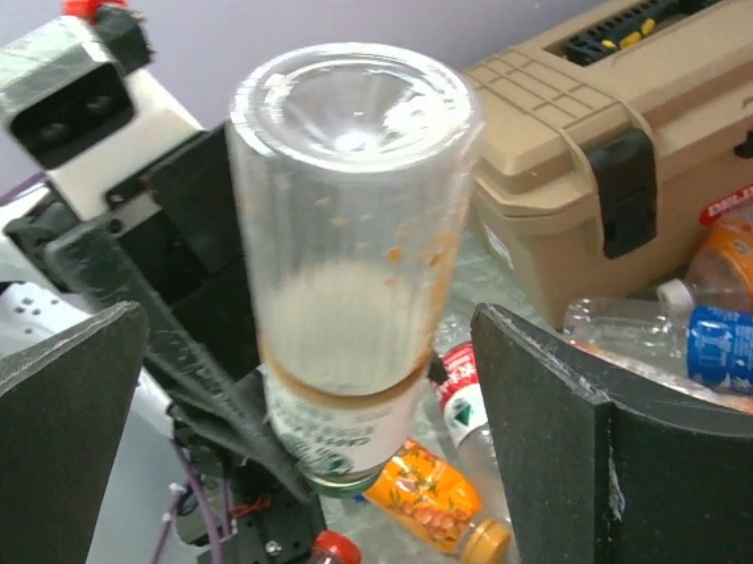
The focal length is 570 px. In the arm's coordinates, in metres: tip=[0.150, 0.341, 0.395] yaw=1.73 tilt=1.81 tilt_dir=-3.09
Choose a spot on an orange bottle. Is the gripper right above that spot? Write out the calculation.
Orange bottle: at (423, 492)
Spot straight below the gripper: (374, 431)
Gap right in the image ≈ -0.045 m, after correcting for the viewing angle (in raw pixels, the point is right of the landing spot)
Gap up in the image ≈ 0.143 m, after correcting for the viewing angle (in raw pixels, the point is below the landing spot)
Image right, in the arm's axes = (cos(yaw), sin(yaw)) = (cos(1.73), sin(1.73)) = (-0.159, 0.987)
Image up, in the arm's axes = (-sin(yaw), cos(yaw)) = (-0.987, -0.159)
Move = gap right × image right + gap up × image up = -0.045 × (-0.159, 0.987) + 0.143 × (-0.987, -0.159) = (-0.134, -0.067) m
New position = tip + move = (0.150, 0.341) + (-0.134, -0.067) = (0.016, 0.274) m
Distance to move = √((-0.134)² + (-0.067)²) = 0.150 m
Lined up (within 0.02 m)? 0.150 ≥ 0.02, so no
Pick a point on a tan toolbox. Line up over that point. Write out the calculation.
Tan toolbox: at (652, 132)
Spot straight below the gripper: (374, 431)
Gap right in the image ≈ 0.205 m
Gap up in the image ≈ 0.300 m
Image right, in the arm's axes = (cos(yaw), sin(yaw)) = (cos(1.73), sin(1.73)) = (-0.159, 0.987)
Image up, in the arm's axes = (-sin(yaw), cos(yaw)) = (-0.987, -0.159)
Move = gap right × image right + gap up × image up = 0.205 × (-0.159, 0.987) + 0.300 × (-0.987, -0.159) = (-0.329, 0.155) m
New position = tip + move = (0.150, 0.341) + (-0.329, 0.155) = (-0.179, 0.496) m
Distance to move = √((-0.329)² + 0.155²) = 0.364 m
Already lined up (within 0.02 m)? 0.364 ≥ 0.02, so no
